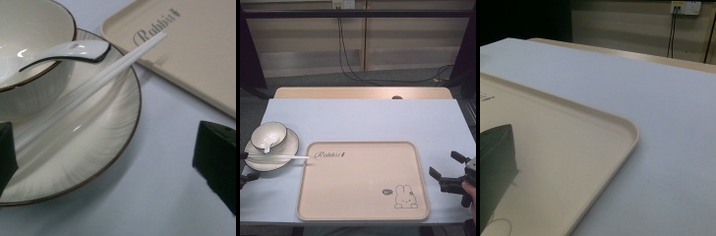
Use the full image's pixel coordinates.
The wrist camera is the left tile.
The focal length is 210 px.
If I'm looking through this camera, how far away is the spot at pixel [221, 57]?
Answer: Somewhere near 0.264 m.
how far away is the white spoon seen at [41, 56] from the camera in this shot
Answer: Looks like 0.126 m.
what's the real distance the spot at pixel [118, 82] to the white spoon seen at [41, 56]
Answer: About 0.086 m.
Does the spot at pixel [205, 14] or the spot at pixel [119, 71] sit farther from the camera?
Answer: The spot at pixel [205, 14] is farther.
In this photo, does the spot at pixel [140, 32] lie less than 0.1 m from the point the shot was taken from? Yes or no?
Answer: no
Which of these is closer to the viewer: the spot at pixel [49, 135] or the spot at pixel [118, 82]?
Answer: The spot at pixel [49, 135] is closer.
